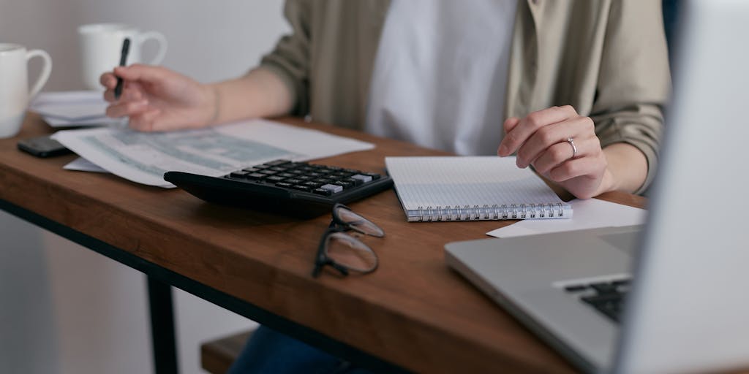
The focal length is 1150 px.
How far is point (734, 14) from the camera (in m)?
0.631
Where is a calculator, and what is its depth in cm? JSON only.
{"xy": [283, 186], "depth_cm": 96.9}
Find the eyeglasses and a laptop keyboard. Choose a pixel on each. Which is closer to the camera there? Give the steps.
Eyeglasses: pixel (347, 244), depth ≈ 89.5 cm
Laptop keyboard: pixel (603, 296), depth ≈ 76.9 cm
Depths: 76.9 < 89.5
Answer: laptop keyboard
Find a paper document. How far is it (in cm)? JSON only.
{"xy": [200, 149], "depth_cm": 119.4}
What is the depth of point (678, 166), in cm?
64.7
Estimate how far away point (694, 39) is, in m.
0.629
